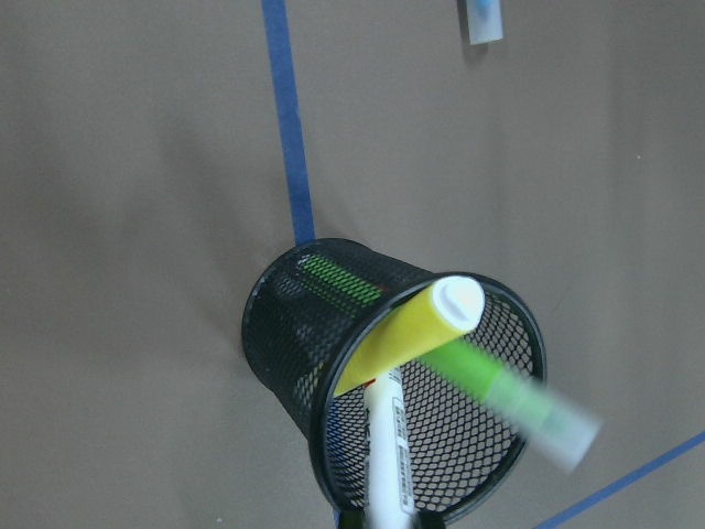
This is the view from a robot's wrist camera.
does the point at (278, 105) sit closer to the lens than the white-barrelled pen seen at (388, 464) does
no
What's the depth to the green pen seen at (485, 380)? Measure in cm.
about 17.0cm
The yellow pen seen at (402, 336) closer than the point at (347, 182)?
yes
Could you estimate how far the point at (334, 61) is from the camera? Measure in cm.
about 22.3cm
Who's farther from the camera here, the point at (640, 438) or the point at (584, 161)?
the point at (640, 438)
